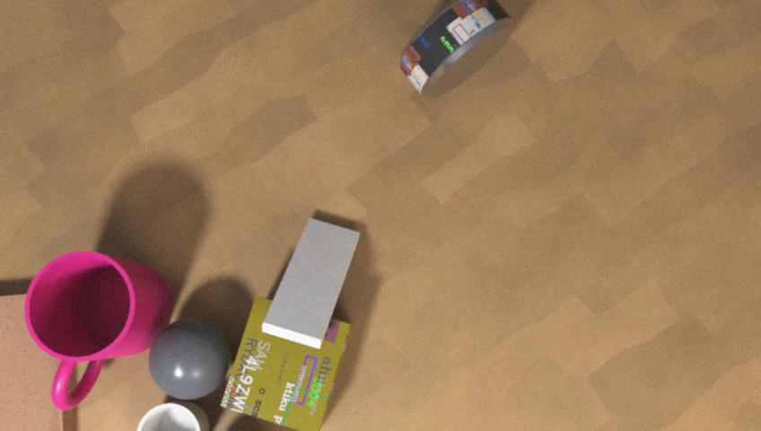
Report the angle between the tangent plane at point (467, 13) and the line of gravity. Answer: 82 deg
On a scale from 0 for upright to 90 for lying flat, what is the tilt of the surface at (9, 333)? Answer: 90 deg
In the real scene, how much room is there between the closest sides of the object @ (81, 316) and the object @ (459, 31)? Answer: 24 centimeters
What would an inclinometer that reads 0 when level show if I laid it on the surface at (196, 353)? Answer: 25 deg
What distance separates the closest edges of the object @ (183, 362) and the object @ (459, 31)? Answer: 23 centimeters
